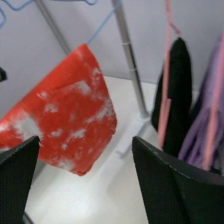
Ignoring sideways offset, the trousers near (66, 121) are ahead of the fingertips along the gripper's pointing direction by 14.6 centimeters.
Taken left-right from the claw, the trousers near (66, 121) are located 4.2 centimeters left.
